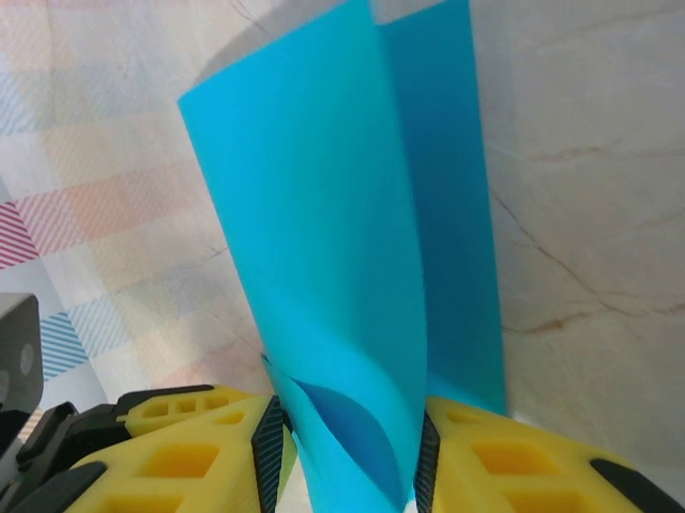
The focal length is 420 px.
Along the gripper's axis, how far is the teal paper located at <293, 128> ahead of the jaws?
About 1.7cm
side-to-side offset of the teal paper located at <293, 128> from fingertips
Left by 1.0cm
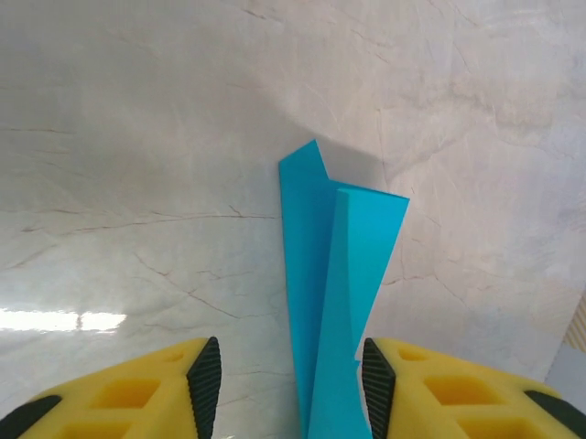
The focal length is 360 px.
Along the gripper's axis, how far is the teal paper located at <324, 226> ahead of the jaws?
About 9.1cm
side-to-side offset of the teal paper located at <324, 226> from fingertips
Right by 1.8cm
